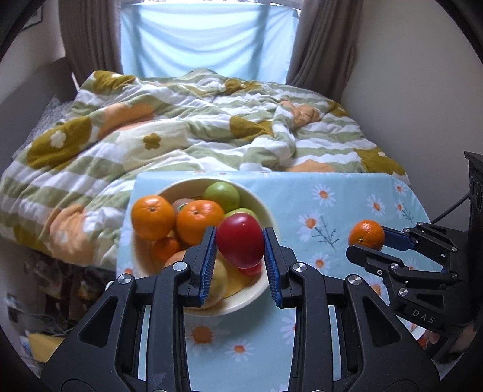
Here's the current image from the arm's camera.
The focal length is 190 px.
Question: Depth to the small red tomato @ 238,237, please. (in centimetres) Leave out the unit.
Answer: 10.4

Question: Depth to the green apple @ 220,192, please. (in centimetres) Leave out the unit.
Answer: 25.4

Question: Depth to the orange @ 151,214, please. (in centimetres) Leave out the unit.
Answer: 19.8

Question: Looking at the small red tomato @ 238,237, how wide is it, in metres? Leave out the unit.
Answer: 0.028

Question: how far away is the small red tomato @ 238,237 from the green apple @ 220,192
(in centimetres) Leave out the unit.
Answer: 15.3

